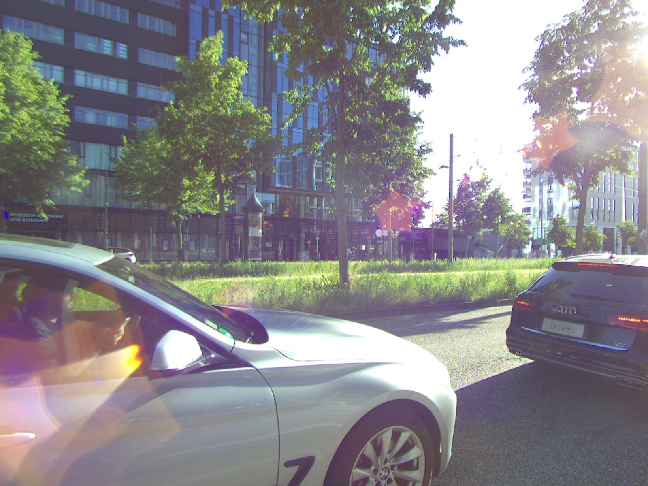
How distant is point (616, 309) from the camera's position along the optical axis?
3.68 m

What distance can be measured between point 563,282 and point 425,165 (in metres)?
19.9

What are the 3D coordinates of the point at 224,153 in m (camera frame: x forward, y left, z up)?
(18.34, 4.54, 3.93)

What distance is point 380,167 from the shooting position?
2263cm

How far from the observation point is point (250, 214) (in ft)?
96.6

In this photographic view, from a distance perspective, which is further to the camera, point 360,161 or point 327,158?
point 360,161

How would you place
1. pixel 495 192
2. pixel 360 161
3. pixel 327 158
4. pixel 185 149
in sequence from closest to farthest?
pixel 327 158 < pixel 185 149 < pixel 360 161 < pixel 495 192

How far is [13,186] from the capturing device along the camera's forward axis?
23.8 meters

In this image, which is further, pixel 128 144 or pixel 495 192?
pixel 495 192

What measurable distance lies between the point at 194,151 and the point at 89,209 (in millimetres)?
26433

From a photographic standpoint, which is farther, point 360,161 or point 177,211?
point 177,211

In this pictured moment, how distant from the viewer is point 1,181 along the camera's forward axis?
23.1 metres

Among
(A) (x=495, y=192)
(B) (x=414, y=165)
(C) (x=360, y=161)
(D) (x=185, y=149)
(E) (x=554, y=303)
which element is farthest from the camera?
(A) (x=495, y=192)

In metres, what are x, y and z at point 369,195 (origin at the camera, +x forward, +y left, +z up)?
(23.13, -2.66, 2.63)

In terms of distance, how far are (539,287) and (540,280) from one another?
0.19 m

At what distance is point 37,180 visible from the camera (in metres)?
24.4

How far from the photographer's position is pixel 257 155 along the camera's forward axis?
63.2ft

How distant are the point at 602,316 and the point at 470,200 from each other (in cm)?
4015

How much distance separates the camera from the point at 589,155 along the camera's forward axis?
528 inches

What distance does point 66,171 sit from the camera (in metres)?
28.7

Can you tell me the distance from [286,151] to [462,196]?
3751 cm

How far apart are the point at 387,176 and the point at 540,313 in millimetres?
19067

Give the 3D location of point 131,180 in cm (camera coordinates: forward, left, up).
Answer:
(2782, 1321, 411)
